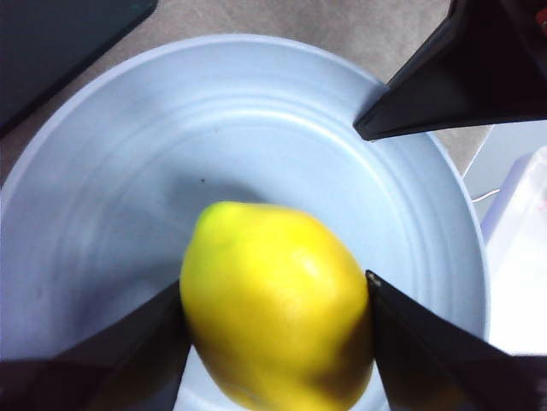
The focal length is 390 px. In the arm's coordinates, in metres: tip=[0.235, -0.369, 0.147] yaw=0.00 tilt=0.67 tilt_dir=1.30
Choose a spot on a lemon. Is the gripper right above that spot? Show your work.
Lemon: pixel (274, 293)
Where the gripper would land: (279, 284)
Error right in the image ≈ -0.008 m
Error up in the image ≈ -0.005 m
Image right, in the arm's axes = (cos(yaw), sin(yaw)) = (cos(0.00), sin(0.00)) = (1.000, 0.000)
Image up, in the arm's axes = (-sin(yaw), cos(yaw)) = (0.000, 1.000)
Move = error right × image right + error up × image up = -0.008 × (1.000, 0.000) + (-0.005) × (0.000, 1.000) = (-0.008, -0.005) m
Target = tip + move = (0.235, -0.369) + (-0.008, -0.005) = (0.227, -0.374) m
Length of the move = √((-0.008)² + (-0.005)²) = 0.009 m
Lined up (within 0.02 m)? 0.009 < 0.02, so yes
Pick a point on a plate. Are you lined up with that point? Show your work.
Plate: pixel (242, 117)
Where the gripper would land: (279, 284)
Error right in the image ≈ -0.008 m
Error up in the image ≈ 0.094 m
Image right, in the arm's axes = (cos(yaw), sin(yaw)) = (cos(0.00), sin(0.00)) = (1.000, 0.000)
Image up, in the arm's axes = (-sin(yaw), cos(yaw)) = (0.000, 1.000)
Move = error right × image right + error up × image up = -0.008 × (1.000, 0.000) + 0.094 × (0.000, 1.000) = (-0.008, 0.094) m
Target = tip + move = (0.235, -0.369) + (-0.008, 0.094) = (0.227, -0.275) m
Length of the move = √((-0.008)² + 0.094²) = 0.094 m
Lined up (within 0.02 m)? 0.094 ≥ 0.02, so no
